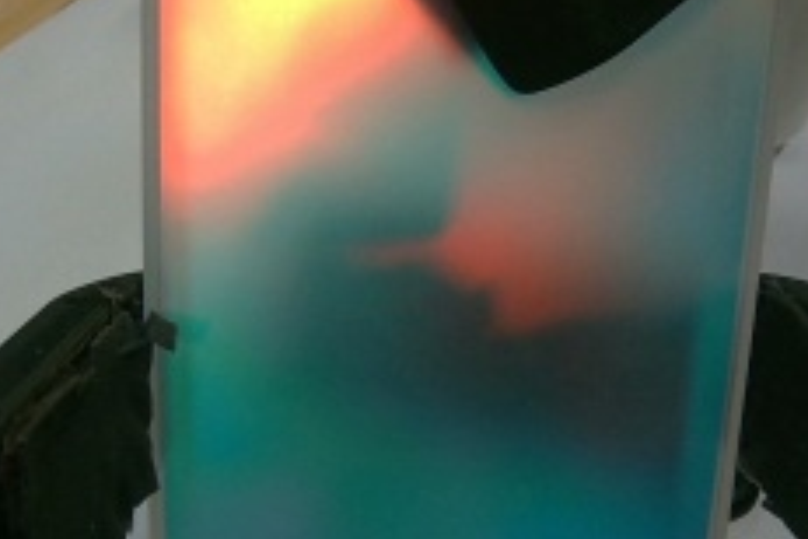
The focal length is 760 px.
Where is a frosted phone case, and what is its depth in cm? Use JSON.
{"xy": [452, 260], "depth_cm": 9.0}
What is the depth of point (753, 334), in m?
0.093
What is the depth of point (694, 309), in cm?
9.1
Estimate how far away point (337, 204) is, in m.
0.088
